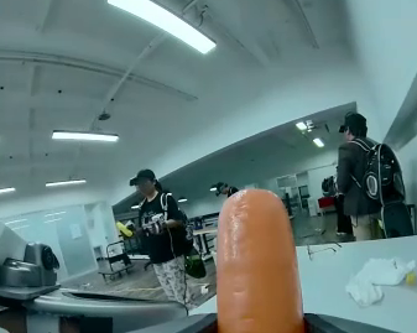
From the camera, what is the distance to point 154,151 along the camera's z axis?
14.181 ft

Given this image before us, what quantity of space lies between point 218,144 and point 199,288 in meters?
2.282

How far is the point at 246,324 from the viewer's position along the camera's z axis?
0.060 m

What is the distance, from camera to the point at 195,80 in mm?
3311

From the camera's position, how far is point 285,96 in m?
2.627

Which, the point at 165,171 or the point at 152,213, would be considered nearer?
the point at 152,213

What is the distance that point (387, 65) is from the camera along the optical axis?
92.2cm

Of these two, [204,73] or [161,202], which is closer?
[161,202]

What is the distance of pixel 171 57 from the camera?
2783 mm

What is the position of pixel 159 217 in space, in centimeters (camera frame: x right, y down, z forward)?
(-42.7, 40.8, 157.6)

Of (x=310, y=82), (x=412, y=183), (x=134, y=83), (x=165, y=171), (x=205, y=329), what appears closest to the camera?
(x=205, y=329)

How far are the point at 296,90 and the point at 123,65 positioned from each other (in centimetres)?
245.5

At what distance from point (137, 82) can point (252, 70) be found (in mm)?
1790

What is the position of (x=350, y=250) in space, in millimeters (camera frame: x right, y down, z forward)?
(518, 292, 509)

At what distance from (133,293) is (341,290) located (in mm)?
3167

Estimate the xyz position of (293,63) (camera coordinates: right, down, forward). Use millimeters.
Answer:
(1157, -1600, 2585)

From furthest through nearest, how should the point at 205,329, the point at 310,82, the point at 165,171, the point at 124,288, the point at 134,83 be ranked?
the point at 165,171
the point at 134,83
the point at 124,288
the point at 310,82
the point at 205,329

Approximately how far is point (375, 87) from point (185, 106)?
3.173m

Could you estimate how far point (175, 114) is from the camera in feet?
13.109

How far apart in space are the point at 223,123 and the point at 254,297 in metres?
3.309

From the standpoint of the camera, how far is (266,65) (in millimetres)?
2811

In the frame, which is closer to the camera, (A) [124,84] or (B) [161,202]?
(B) [161,202]

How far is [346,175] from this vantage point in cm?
110.5
